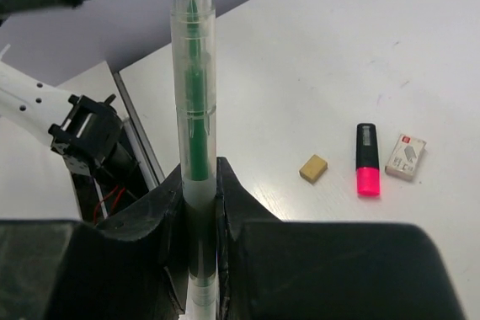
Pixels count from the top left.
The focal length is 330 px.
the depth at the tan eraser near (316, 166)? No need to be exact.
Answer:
About 43 centimeters.
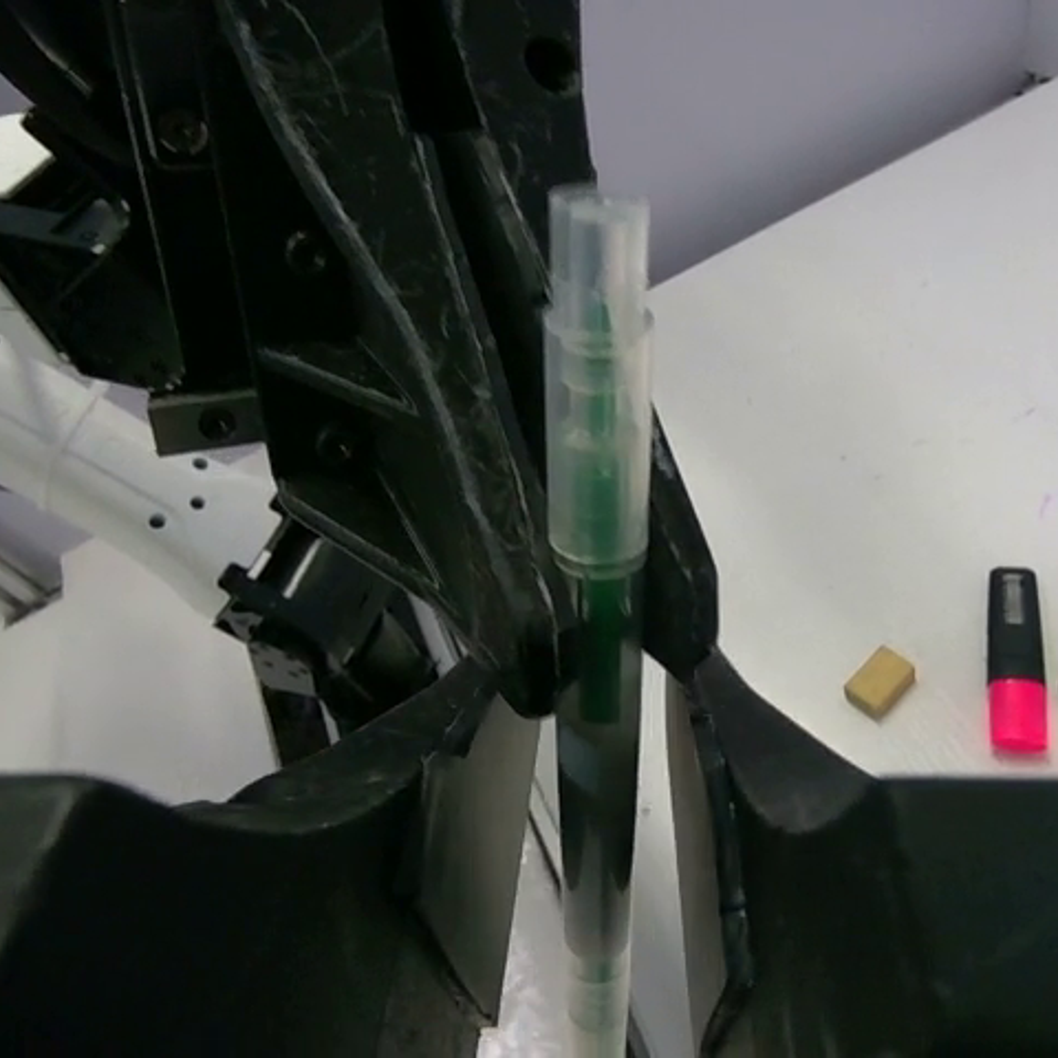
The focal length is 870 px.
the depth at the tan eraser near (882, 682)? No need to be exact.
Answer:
About 45 centimeters.
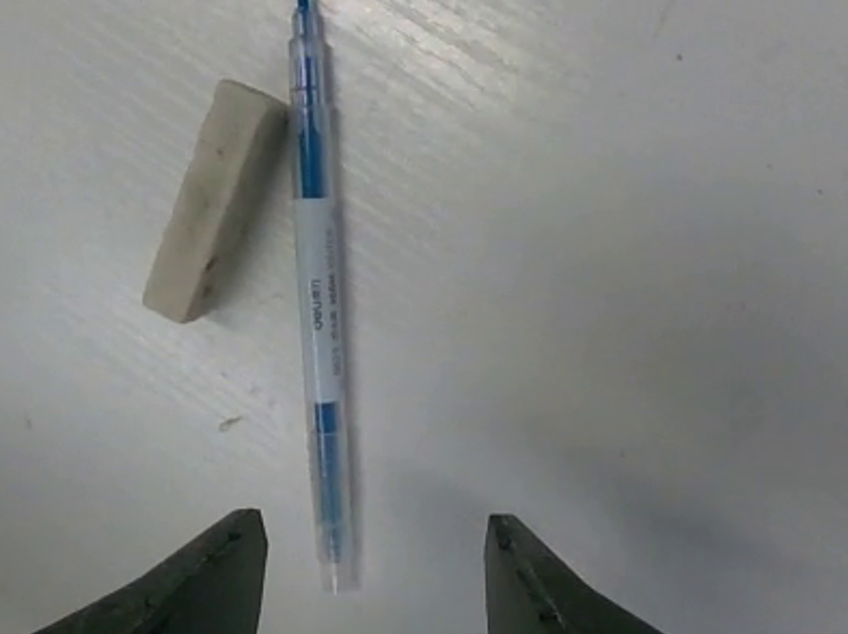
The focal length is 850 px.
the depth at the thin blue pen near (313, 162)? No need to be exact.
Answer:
About 19 centimeters.
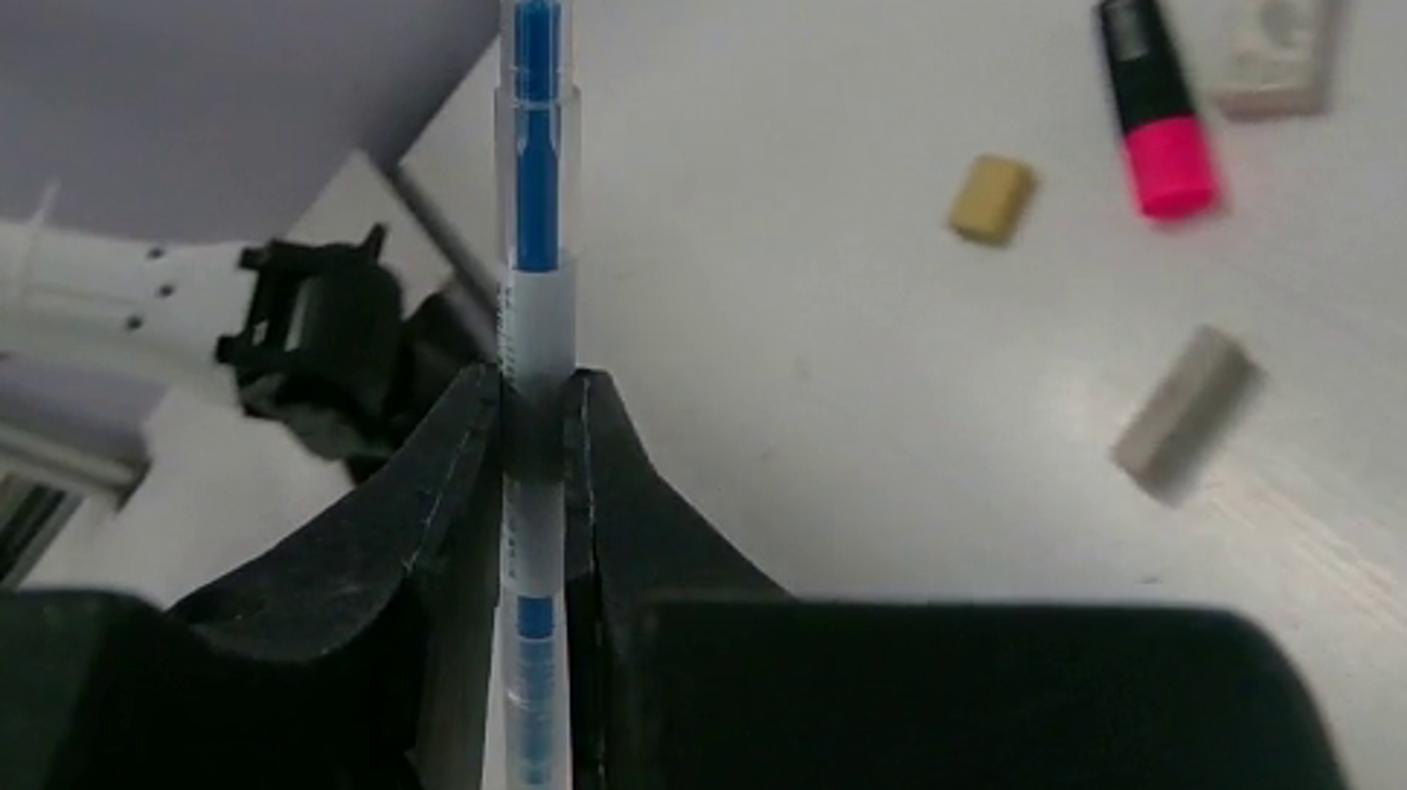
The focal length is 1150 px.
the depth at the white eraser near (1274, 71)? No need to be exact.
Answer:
About 39 centimeters.
